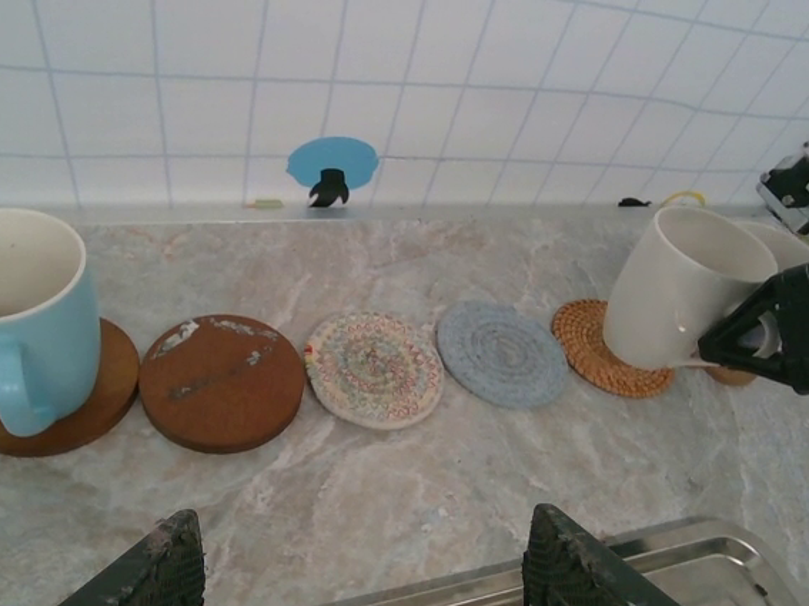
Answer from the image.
> Assess: is the woven multicolour coaster at (374, 370) narrow enough for a finger spread of 4 cm?
[A] Yes [B] No
B
> For the woven multicolour coaster at (374, 370), the stationary target, which direction must the dark wooden coaster at (102, 392) be moved horizontally in the image?
[A] left [B] right
B
> Which direction, right or left, would a robot push the blue-grey coaster at (500, 352) to get it to the woven multicolour coaster at (374, 370)?
[A] right [B] left
B
> In the camera's frame, what displacement brings the dark wooden coaster at (102, 392) to where the brown cork coaster at (221, 381) is? Give left/right, up/down and forward/back.
[A] left: 7.1 cm, up: 0.6 cm, forward: 2.2 cm [B] right: 7.1 cm, up: 0.6 cm, forward: 2.2 cm
B
> Horizontally in the photo, is the path from the white cup at (685, 294) to the woven multicolour coaster at (374, 370) to the right or to the left?
[A] left [B] right
A
> Across the image, toward the wicker coaster at (588, 347), which way does the dark wooden coaster at (102, 392) need to go? Left or right?
[A] left [B] right
B
> Is the brown cork coaster at (221, 381) wider than 24 cm across?
[A] Yes [B] No
B
> relative to the dark wooden coaster at (102, 392), is the white cup at (685, 294) down or up in the photo
[A] up [B] down
A
